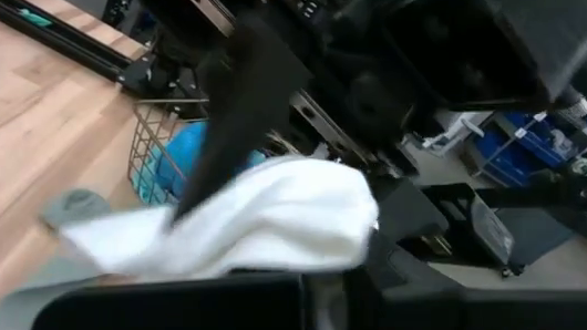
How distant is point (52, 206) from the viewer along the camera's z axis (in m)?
0.415

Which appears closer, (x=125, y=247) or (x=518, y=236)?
(x=125, y=247)

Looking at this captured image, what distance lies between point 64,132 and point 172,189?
7.76 inches

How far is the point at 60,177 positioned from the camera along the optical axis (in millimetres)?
450

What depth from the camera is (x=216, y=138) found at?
0.364 feet

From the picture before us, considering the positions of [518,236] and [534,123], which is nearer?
[518,236]

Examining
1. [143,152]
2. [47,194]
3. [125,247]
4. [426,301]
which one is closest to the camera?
[426,301]

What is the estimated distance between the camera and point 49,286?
34.6cm

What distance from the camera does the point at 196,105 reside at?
684mm

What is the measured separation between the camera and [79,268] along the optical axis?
37.5cm

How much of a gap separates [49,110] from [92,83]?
4.44 inches

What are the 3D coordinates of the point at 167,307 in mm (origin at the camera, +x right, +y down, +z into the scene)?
(-12, 14, 35)

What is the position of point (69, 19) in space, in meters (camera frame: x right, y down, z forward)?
(-0.452, -0.293, 0.706)

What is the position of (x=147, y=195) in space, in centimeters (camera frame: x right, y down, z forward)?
(-19.6, 4.1, 48.2)

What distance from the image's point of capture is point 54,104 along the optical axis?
0.531 m

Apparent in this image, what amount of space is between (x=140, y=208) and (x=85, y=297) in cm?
48.8

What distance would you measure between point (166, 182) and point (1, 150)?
7.91 inches

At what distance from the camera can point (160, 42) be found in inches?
24.65

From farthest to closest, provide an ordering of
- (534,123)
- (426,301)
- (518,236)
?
(534,123) > (518,236) > (426,301)

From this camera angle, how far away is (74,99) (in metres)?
0.563

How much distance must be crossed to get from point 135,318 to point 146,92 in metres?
0.679

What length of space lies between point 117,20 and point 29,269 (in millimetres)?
2491
